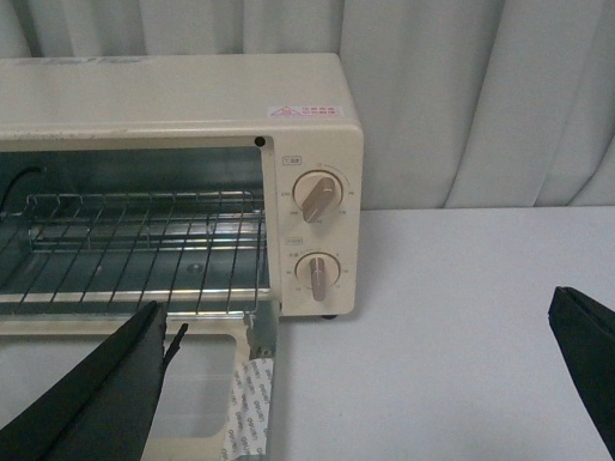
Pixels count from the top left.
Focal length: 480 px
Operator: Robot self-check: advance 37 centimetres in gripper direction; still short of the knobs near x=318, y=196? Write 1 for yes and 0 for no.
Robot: 0
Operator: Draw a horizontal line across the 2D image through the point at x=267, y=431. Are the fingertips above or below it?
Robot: above
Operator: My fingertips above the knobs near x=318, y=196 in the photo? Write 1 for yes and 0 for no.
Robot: 0
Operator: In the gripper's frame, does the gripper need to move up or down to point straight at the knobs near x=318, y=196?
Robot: down
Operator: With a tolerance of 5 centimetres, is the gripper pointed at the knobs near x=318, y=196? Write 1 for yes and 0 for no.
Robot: 0
